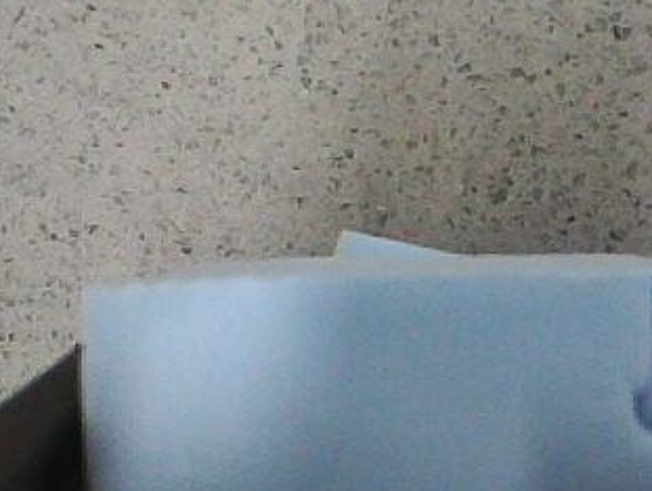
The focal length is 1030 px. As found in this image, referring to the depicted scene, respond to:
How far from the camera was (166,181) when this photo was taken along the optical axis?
0.27m

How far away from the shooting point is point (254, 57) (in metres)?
0.26

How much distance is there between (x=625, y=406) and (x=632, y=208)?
13.9 cm

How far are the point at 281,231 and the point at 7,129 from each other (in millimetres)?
89

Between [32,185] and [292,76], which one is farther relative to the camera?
[32,185]

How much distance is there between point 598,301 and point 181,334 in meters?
0.04

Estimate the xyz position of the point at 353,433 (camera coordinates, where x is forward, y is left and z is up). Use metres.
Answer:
(0.089, -0.002, -0.016)

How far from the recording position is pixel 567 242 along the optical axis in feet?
0.74

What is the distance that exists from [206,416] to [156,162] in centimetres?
18.6

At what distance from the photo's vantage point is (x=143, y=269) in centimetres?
26.6

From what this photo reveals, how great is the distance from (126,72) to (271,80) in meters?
0.04

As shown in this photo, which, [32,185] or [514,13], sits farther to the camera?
[32,185]

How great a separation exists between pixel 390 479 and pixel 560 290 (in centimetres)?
2.1

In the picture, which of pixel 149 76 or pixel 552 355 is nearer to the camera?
pixel 552 355

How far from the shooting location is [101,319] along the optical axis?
94 millimetres

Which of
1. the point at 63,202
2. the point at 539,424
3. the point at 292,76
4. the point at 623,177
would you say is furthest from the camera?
the point at 63,202

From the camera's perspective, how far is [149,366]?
0.302 ft

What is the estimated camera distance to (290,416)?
8.9 centimetres

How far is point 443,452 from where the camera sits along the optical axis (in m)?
0.09

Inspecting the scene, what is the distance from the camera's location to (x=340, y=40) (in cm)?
25.4

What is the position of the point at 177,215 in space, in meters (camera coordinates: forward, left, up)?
(0.265, 0.037, 0.008)

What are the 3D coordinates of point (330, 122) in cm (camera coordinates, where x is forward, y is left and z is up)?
(25.2, -0.1, 3.0)

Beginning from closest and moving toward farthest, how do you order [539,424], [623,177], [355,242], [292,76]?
[539,424]
[355,242]
[623,177]
[292,76]
